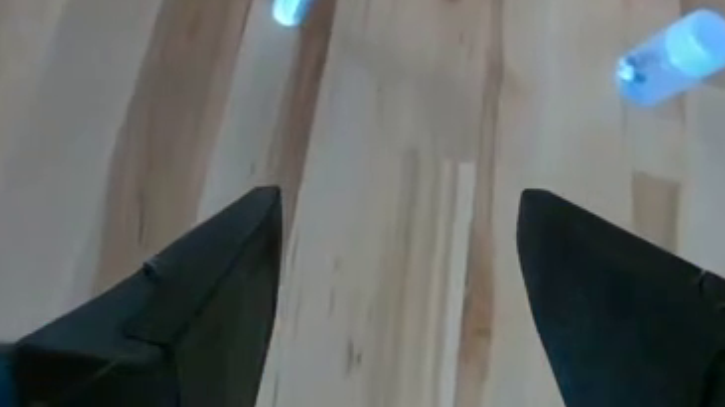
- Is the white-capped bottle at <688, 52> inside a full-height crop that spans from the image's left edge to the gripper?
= no
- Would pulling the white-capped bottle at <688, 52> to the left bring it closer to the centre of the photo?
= yes
